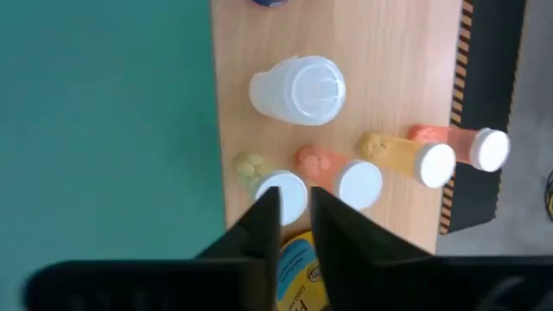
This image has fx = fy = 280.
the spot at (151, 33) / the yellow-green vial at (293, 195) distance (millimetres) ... 122
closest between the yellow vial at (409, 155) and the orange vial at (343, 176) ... orange vial
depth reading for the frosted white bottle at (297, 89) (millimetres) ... 124
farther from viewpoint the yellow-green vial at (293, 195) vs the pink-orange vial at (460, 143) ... pink-orange vial
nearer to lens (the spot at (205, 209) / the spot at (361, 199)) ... spot at (361, 199)
